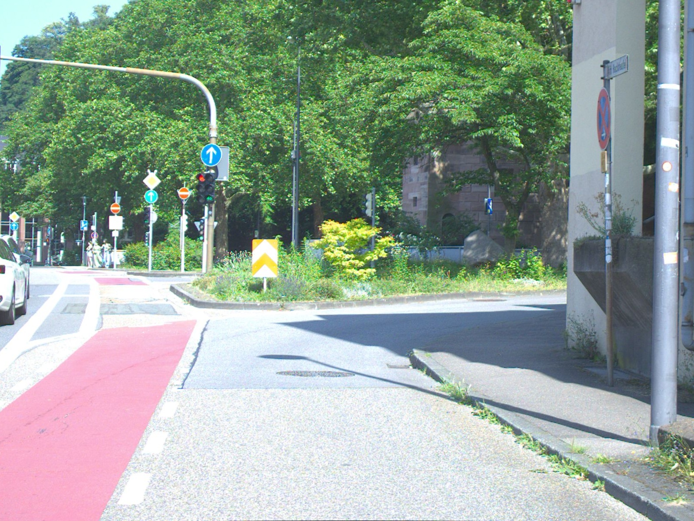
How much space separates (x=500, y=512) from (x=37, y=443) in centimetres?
398

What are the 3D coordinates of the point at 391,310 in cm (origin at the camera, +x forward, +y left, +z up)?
(2901, -88, -96)

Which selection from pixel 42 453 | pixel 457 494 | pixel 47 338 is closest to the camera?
pixel 457 494

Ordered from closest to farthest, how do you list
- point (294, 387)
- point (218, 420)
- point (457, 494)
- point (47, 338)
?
1. point (457, 494)
2. point (218, 420)
3. point (294, 387)
4. point (47, 338)

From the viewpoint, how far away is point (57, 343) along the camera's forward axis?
20.4 meters

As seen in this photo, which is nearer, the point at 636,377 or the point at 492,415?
the point at 492,415

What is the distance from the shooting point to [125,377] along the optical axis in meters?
15.5

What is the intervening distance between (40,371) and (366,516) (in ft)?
29.2

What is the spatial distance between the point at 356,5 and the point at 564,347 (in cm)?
3630

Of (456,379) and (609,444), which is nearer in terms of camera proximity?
(609,444)

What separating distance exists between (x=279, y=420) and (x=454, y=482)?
314 centimetres

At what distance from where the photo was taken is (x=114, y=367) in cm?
1671

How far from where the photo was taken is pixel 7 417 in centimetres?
1214

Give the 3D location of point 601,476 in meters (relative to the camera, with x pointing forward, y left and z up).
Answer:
(9.23, -1.58, -1.33)

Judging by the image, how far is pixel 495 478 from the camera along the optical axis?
31.0ft

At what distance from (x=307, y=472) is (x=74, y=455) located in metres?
1.72

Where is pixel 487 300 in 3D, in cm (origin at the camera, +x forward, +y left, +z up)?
(3255, -308, -87)

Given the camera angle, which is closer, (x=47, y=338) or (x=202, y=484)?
(x=202, y=484)

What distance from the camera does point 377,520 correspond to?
26.1 feet

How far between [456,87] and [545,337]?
1410 centimetres

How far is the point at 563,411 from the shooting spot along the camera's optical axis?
1260 centimetres

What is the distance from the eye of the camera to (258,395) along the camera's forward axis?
45.8ft

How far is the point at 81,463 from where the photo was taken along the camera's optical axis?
982 centimetres
